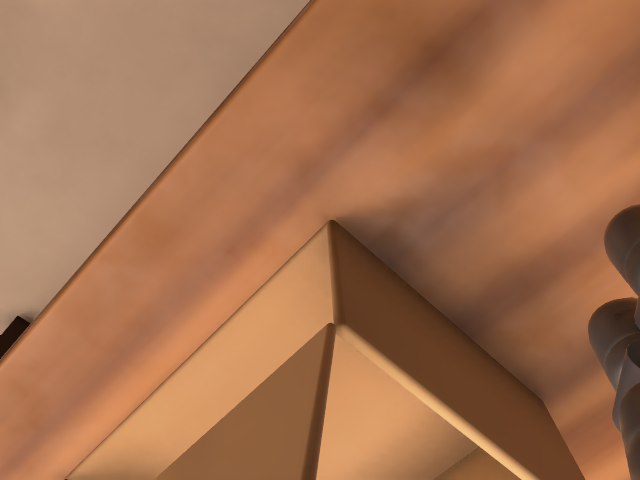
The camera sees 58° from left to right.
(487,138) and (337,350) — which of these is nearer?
(487,138)

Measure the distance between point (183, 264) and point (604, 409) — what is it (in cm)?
19.3

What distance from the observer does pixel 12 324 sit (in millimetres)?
1109

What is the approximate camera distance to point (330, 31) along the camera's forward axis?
183 mm

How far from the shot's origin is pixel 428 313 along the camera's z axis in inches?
8.47

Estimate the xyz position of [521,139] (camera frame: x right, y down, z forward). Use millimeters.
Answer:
(70, -35, 200)

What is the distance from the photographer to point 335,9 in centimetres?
18.1

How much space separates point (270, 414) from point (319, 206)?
95mm

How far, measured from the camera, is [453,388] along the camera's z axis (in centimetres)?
17.6

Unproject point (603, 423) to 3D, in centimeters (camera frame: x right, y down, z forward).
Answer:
(12.7, 8.2, 25.7)

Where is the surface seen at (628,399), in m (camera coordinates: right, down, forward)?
(0.056, 0.029, 0.104)

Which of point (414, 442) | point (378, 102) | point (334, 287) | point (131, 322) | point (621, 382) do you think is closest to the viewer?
point (621, 382)

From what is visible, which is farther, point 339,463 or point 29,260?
point 29,260

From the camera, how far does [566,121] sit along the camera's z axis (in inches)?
7.77

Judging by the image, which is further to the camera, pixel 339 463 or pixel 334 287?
pixel 339 463

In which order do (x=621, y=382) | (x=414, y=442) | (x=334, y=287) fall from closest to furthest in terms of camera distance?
(x=621, y=382)
(x=334, y=287)
(x=414, y=442)

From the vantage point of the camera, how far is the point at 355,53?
7.34 inches

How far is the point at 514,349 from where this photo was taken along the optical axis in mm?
238

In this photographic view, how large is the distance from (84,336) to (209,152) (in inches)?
3.75

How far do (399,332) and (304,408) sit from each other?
0.216 ft

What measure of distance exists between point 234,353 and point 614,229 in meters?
0.16

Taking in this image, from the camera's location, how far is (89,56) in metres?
0.93

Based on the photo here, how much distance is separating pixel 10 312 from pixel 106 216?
30.2 cm
